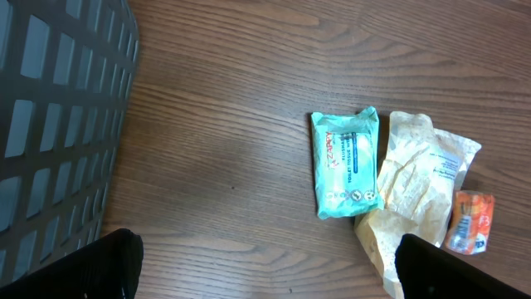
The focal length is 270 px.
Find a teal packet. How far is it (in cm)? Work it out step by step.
Location: (345, 133)
Edge pixels: (344, 115), (350, 216)
Apparent span = sqrt((350 - 344)**2 + (216 - 115)**2) = 101 px
Physical span ~ 11.9 cm
Depth = focal length * physical span / apparent span = 270 * 11.9 / 101 = 31.8 cm
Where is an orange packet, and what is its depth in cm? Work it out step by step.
Location: (467, 236)
Edge pixels: (463, 254), (476, 192)
Apparent span = sqrt((476 - 463)**2 + (254 - 192)**2) = 63 px
Physical span ~ 7.8 cm
Depth = focal length * physical span / apparent span = 270 * 7.8 / 63 = 33.4 cm
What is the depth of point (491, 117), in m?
0.354
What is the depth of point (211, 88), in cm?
31.0
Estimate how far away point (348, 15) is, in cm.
32.0
